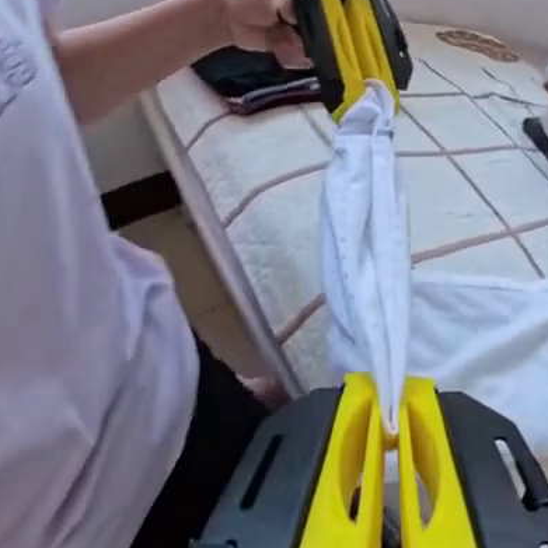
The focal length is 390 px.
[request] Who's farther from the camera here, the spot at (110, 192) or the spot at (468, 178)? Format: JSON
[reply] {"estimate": "spot at (110, 192)"}
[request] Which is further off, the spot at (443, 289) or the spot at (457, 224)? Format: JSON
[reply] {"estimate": "spot at (457, 224)"}
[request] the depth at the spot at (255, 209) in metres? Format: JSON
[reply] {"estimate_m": 0.570}
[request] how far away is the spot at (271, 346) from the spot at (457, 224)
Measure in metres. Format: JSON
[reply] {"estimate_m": 0.310}
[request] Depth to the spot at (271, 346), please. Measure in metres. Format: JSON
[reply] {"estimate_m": 0.526}
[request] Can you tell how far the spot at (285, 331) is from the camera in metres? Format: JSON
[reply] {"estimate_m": 0.499}
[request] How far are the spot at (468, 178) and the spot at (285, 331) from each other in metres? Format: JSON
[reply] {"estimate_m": 0.397}
